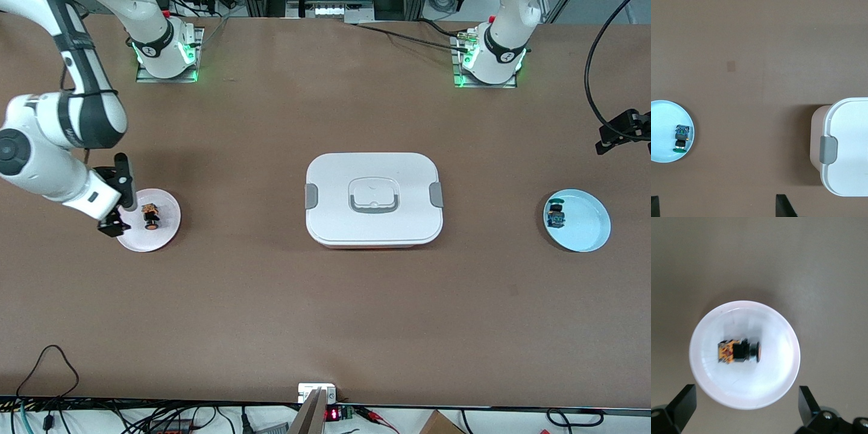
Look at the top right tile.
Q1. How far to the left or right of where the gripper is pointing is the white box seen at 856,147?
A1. The sideways correction needed to align the end effector with the white box seen at 856,147 is 29.4 centimeters to the right.

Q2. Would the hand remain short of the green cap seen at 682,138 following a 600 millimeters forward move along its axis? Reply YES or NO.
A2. NO

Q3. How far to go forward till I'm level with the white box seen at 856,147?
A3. The remaining forward travel before the fingers are even with the white box seen at 856,147 is 28.0 centimeters.

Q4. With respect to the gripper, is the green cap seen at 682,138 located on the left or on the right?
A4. Aligning the TCP with the green cap seen at 682,138 requires a shift to the left.

